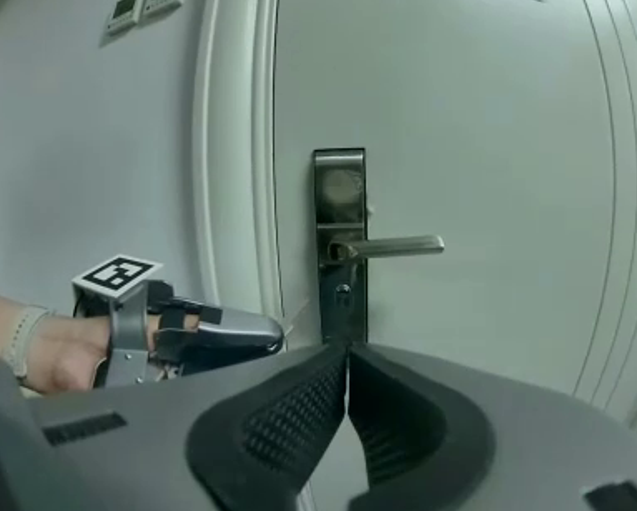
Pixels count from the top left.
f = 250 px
For this image, is the lock plate located at (340, 223) less than 100 millimeters away from the camera? Answer yes or no.
Answer: No
So is the surface at (148, 205) further from the camera than 200 millimeters, would you say? Answer yes or no.
Answer: Yes
Checking: how far is the surface at (238, 39) from my camera right now? A rough figure will do.
Answer: 292 millimeters
Calculate the distance from the lock plate located at (340, 223) to the surface at (148, 205). A rough figure will do.
Answer: 327 millimeters
What's the z-distance of the surface at (323, 333) from the camera? A rough figure will do.
Answer: 374 millimeters
What's the distance to the surface at (439, 177) from the camera position? A rough figure will do.
Answer: 300 millimeters
The surface at (363, 245) closer than 160 millimeters to the lens? Answer yes or no.
Answer: No
